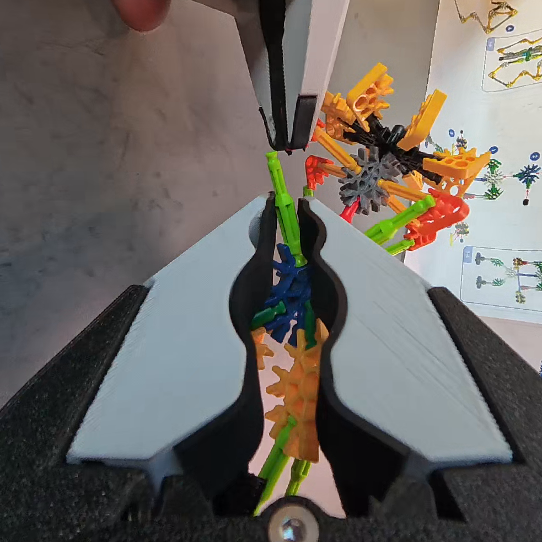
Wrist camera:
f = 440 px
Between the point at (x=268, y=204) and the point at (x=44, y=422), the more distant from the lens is the point at (x=268, y=204).
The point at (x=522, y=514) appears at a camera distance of 58 mm.
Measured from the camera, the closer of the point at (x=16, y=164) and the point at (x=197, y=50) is the point at (x=16, y=164).
